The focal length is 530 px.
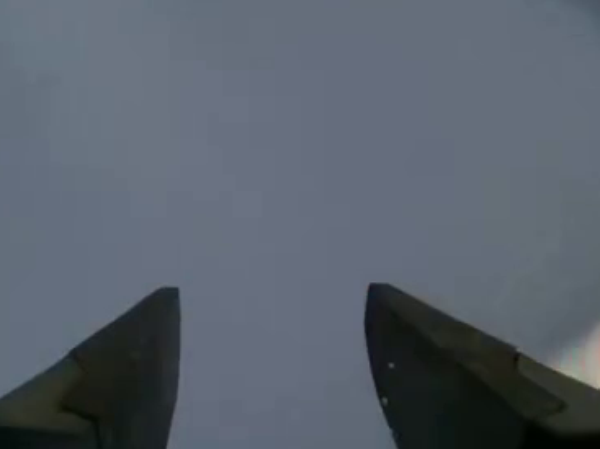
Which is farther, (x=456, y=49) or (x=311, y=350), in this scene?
(x=456, y=49)

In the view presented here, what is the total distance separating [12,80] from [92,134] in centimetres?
7.8

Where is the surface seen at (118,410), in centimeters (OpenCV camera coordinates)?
(-2.1, 2.2, 5.9)

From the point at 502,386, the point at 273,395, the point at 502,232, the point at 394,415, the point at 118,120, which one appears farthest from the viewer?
the point at 118,120

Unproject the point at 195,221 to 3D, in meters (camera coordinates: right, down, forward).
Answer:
(-0.053, -0.002, 0.266)

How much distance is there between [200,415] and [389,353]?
16.1 cm

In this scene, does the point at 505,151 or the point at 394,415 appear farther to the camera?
the point at 505,151

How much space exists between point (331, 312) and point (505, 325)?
76 millimetres

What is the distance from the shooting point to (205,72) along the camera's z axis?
30.6 centimetres

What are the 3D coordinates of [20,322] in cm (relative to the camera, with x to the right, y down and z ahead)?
(-13.7, 4.9, 24.4)

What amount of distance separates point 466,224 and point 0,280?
23.3 cm

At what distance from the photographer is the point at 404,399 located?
0.090 meters

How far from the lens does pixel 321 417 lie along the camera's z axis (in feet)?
0.762

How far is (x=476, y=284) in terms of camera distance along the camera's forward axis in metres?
0.255

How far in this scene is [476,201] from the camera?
271 millimetres

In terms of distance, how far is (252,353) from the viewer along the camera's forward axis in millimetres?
241

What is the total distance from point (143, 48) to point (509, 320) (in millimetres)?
257

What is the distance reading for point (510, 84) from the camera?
296 mm

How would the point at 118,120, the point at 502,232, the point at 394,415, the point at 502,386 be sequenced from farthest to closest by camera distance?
the point at 118,120 > the point at 502,232 > the point at 394,415 > the point at 502,386

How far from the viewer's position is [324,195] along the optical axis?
271 mm

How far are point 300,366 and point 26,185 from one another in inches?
7.07

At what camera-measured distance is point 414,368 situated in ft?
0.284

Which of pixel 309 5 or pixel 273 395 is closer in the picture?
pixel 273 395
